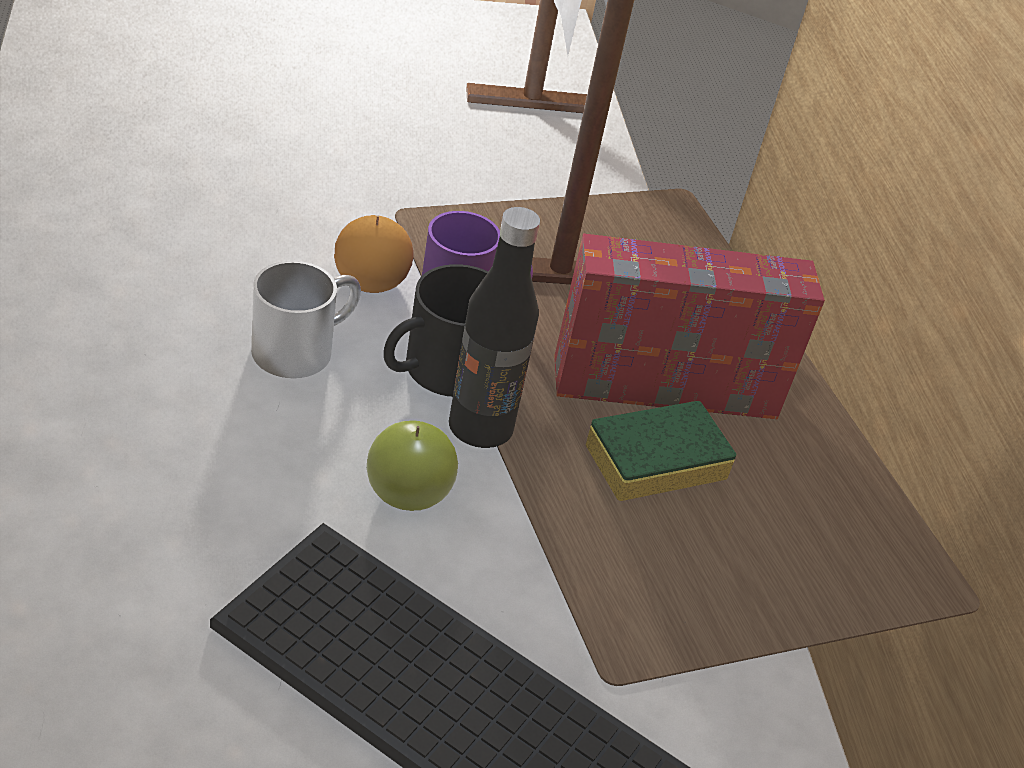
The straight-line distance between the spot at [366, 253] and the sponge at pixel [659, 450] is 0.3 m.
The distance between the lens and the sponge at pixel [659, 450] is 1.2 m.
The photo places the box at pixel [685, 326] at a depth of 1.2 m.
From where the picture was taken, the spot at [407, 732] is about 1.0 m away.
The spot at [768, 150] sits deeper in the scene than the bottle at pixel [498, 338], by 0.9 m.
A string stretched from the spot at [479, 332] to the box at pixel [685, 326] would measure 0.2 m.
Between the spot at [366, 253] and the spot at [479, 332], the one lying at greater depth is the spot at [366, 253].
The depth of the mug at pixel [292, 331] is 1.2 m.
